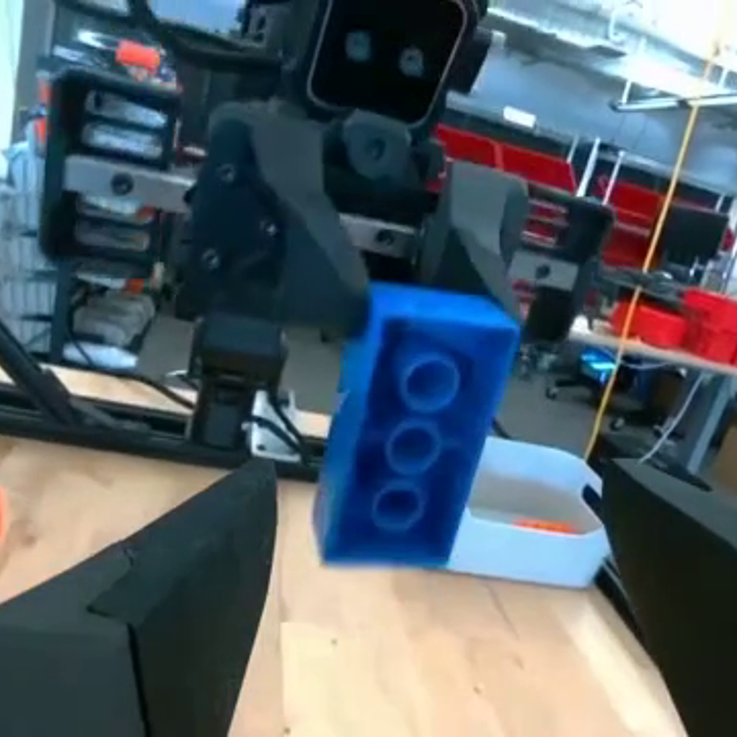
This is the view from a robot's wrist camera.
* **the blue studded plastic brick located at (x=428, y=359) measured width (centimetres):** 3
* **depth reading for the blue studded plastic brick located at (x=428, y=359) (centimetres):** 14
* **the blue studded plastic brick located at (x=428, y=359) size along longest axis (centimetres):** 7
